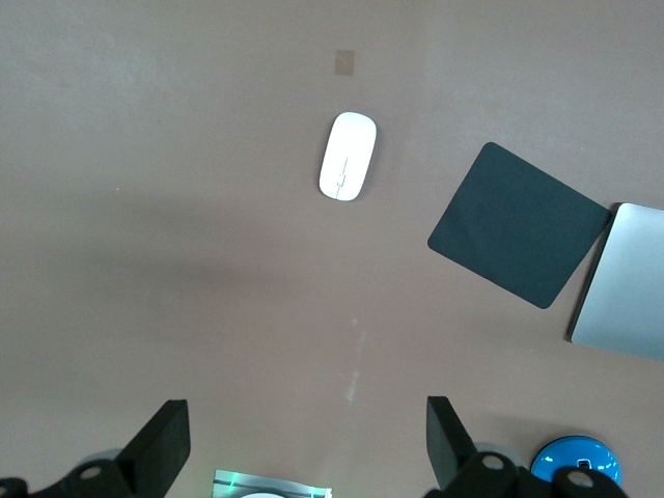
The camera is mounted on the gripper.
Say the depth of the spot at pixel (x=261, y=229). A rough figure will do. 22 inches
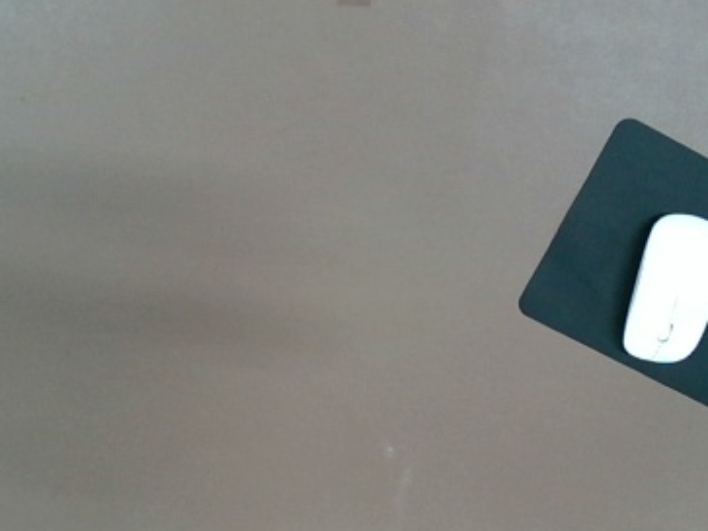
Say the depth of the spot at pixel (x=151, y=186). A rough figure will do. 22 inches
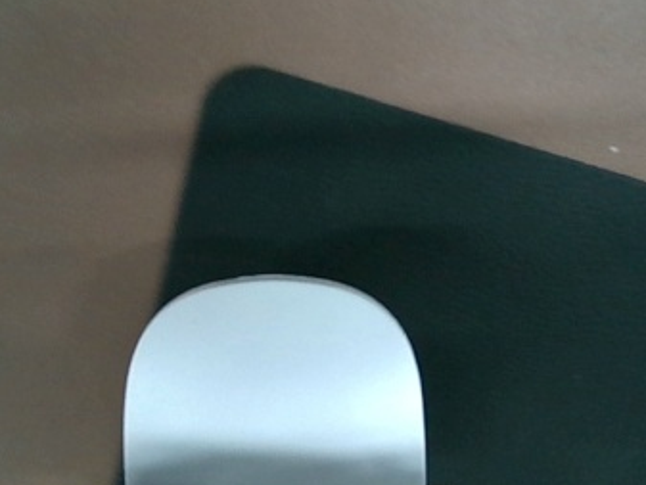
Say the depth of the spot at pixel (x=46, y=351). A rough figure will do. 7 inches
